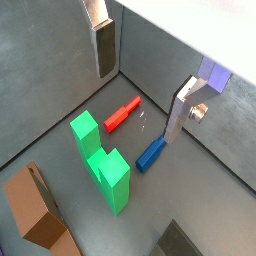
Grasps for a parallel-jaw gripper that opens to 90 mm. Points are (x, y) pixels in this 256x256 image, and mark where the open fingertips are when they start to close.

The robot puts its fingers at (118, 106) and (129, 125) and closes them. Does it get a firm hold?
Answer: Yes

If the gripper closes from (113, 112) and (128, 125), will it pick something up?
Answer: Yes

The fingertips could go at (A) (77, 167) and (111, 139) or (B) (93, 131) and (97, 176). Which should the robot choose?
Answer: A

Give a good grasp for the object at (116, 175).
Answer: [[89, 187], [117, 148]]

